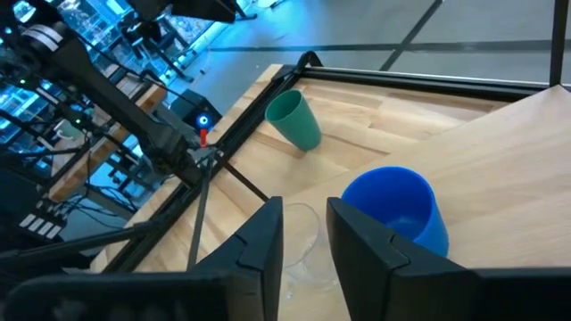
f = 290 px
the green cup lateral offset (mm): left: 2
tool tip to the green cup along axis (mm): 390
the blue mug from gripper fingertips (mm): 210
